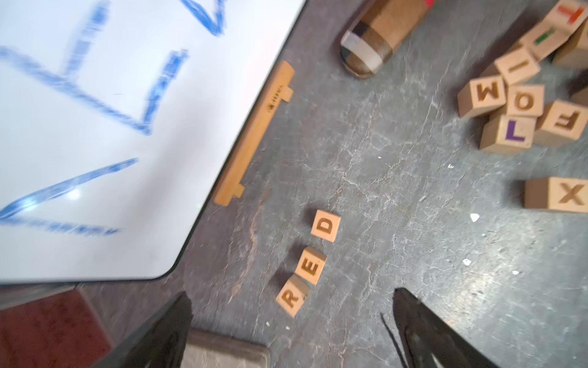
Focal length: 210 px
Input: Gripper needs to face the wooden stand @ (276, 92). What's the shift across and up/down, in inches?
Output: 0.8 in to the left and 2.5 in up
Input: Forward gap along the tool axis between gripper tips and the wooden stand, in inches?
Output: 8.9 in
